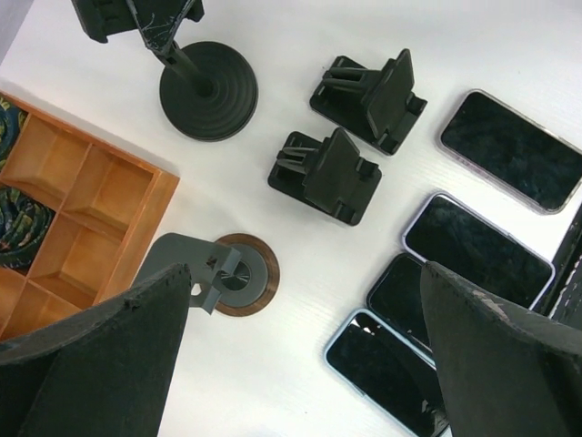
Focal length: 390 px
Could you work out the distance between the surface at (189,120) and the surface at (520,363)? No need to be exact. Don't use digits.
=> seventeen inches
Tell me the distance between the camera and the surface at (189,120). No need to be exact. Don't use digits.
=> eighteen inches
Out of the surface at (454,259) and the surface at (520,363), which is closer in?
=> the surface at (520,363)
